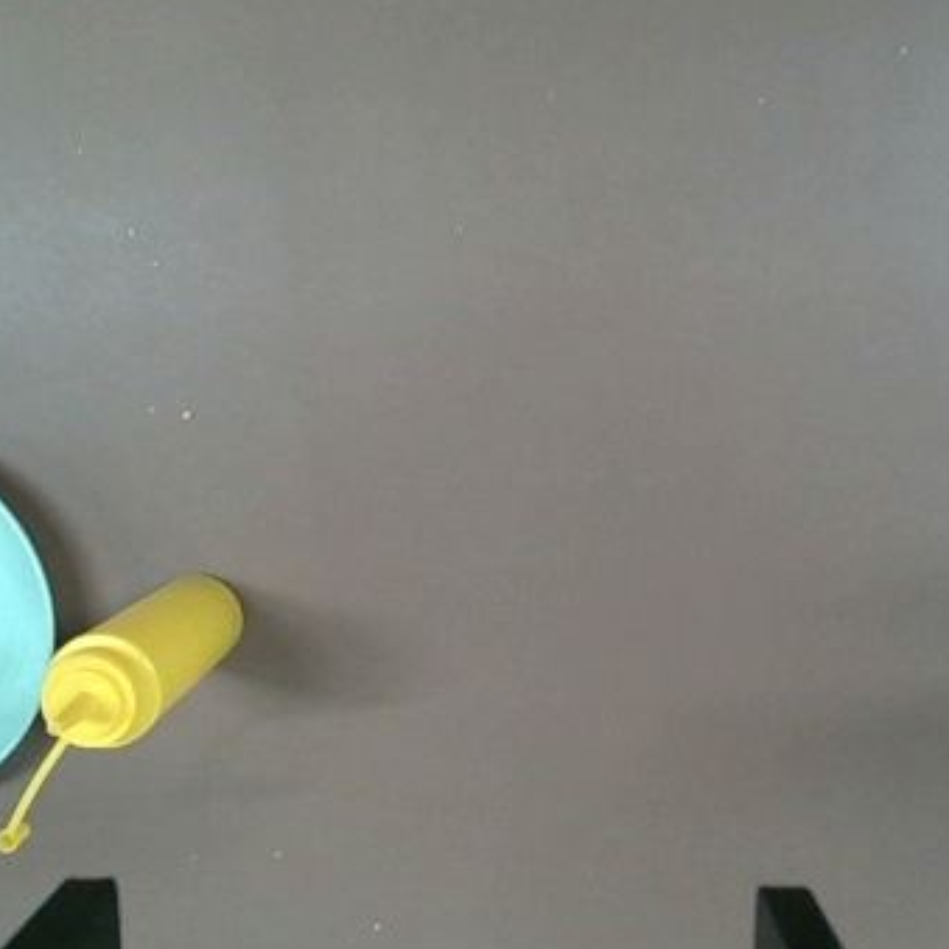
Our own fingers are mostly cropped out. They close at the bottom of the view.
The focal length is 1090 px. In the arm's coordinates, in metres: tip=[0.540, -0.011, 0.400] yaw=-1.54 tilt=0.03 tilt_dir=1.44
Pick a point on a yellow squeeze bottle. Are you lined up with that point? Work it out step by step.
Yellow squeeze bottle: at (116, 678)
Spot straight below the gripper: (514, 547)
Gap right in the image ≈ -0.152 m
Gap up in the image ≈ -0.030 m
Image right, in the arm's axes = (cos(yaw), sin(yaw)) = (cos(-1.54), sin(-1.54)) = (0.031, -1.000)
Image up, in the arm's axes = (-sin(yaw), cos(yaw)) = (1.000, 0.031)
Move = gap right × image right + gap up × image up = -0.152 × (0.031, -1.000) + (-0.030) × (1.000, 0.031) = (-0.035, 0.151) m
Target = tip + move = (0.540, -0.011) + (-0.035, 0.151) = (0.505, 0.140) m
Distance to move = √((-0.035)² + 0.151²) = 0.155 m
Lined up (within 0.02 m)? 0.155 ≥ 0.02, so no
